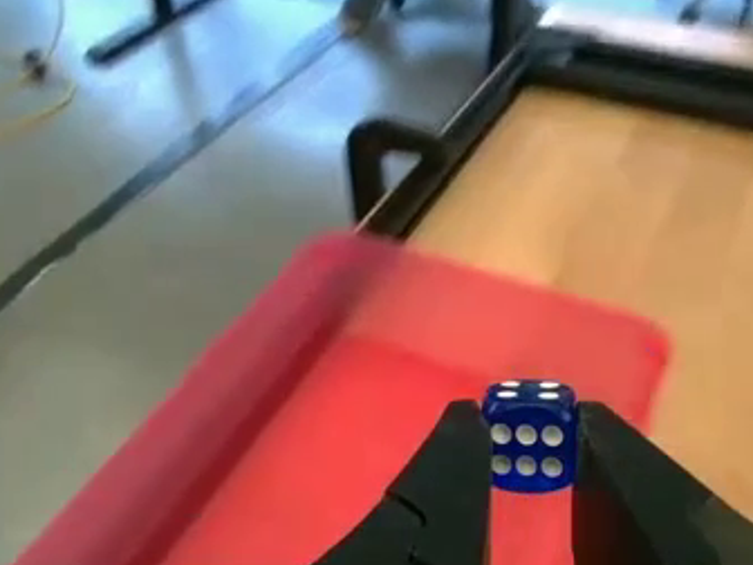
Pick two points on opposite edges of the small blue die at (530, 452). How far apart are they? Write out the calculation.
Actual size ~ 1.7 cm
Edges: (530, 382), (530, 492)
Apparent size = 492 - 382 = 110 px
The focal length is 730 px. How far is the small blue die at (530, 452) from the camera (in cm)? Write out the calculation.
Distance from the camera = focal length * actual size / apparent size = 730 * 1.7 / 110 = 11.3 cm
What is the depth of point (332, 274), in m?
0.405
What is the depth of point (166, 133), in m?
2.070
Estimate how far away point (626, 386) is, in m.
0.367
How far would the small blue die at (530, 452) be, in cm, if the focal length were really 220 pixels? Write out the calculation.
Distance from the camera = focal length * actual size / apparent size = 220 * 1.7 / 110 = 3.4 cm
